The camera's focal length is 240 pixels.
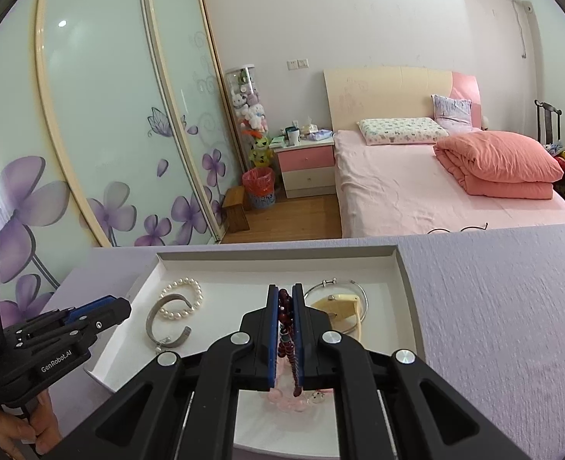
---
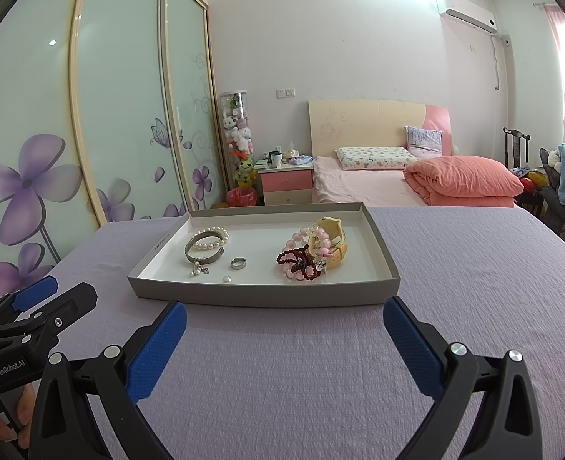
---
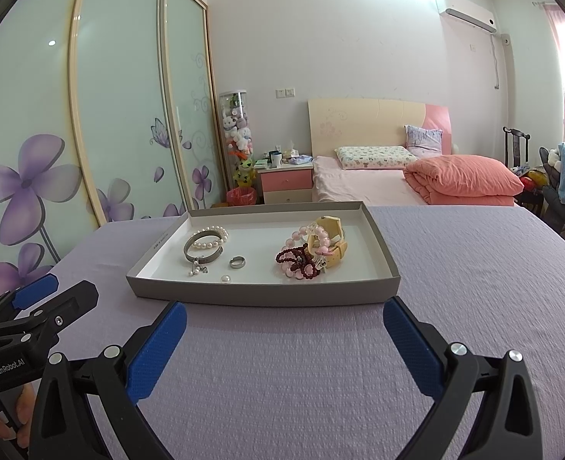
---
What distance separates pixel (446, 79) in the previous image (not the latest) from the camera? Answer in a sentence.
It's 5.5 ft away.
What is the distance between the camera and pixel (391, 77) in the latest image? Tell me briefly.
Depth: 5.8 ft.
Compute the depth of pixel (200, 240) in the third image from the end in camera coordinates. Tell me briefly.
Approximately 4.9 ft.
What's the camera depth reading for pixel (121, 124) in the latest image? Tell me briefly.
Maybe 2.9 ft.
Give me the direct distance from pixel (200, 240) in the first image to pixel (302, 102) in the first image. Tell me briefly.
Best guess: 4.7 ft.
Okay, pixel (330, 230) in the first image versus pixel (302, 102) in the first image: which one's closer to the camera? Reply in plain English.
Pixel (330, 230) in the first image, by the look of it.
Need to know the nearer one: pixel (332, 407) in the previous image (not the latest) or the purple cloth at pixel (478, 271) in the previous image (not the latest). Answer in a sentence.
Pixel (332, 407) in the previous image (not the latest) is closer to the camera.
